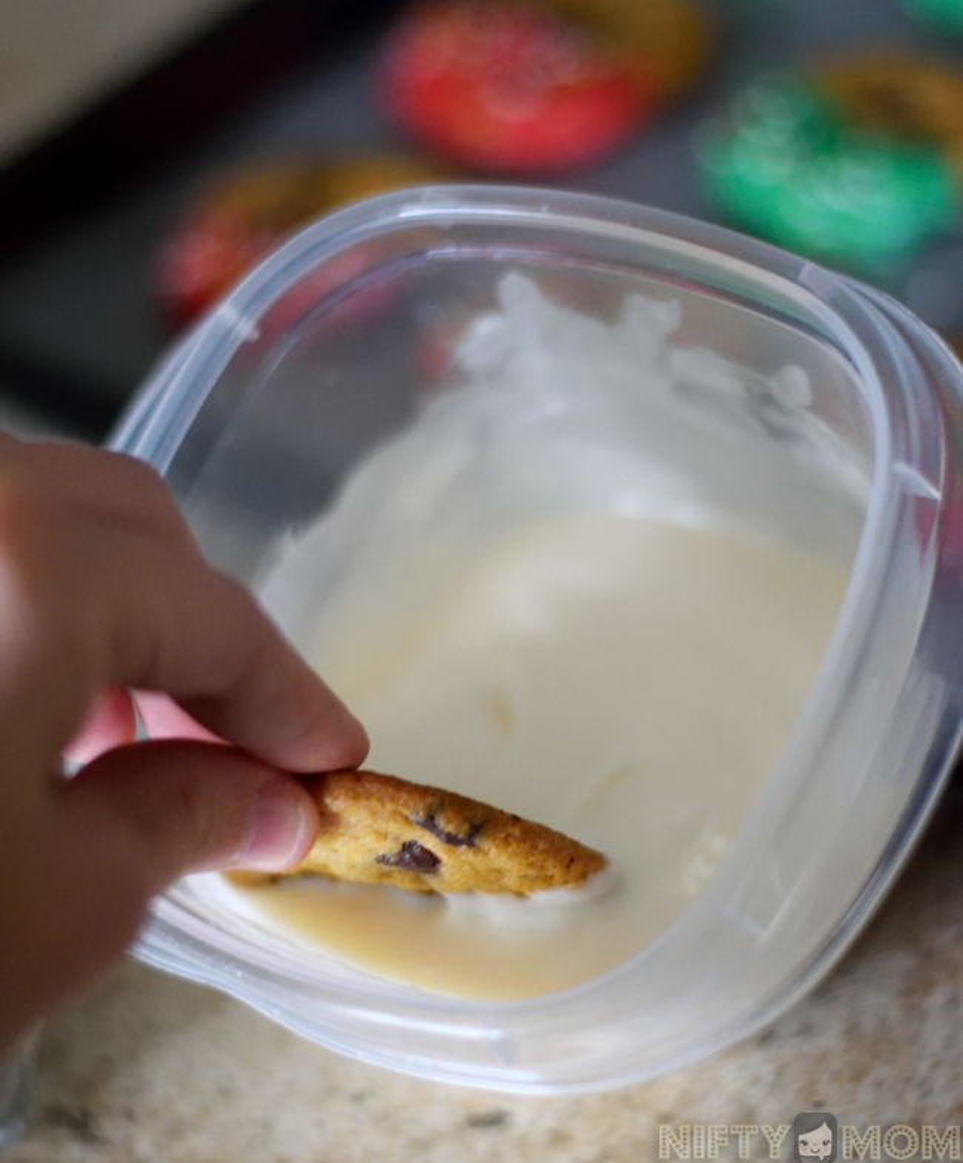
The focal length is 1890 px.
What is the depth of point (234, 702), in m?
0.274
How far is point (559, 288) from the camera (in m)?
0.359
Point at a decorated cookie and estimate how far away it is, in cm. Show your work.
Location: (433, 842)
Edges: (228, 874), (605, 862)
Size in pixels = √((605 - 228)² + (874 - 862)²) = 377 px
True size ≈ 5.8 cm
Distance = focal length × true size / size in pixels = 1890 × 5.8 / 377 = 29.1 cm
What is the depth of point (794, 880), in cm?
27.7
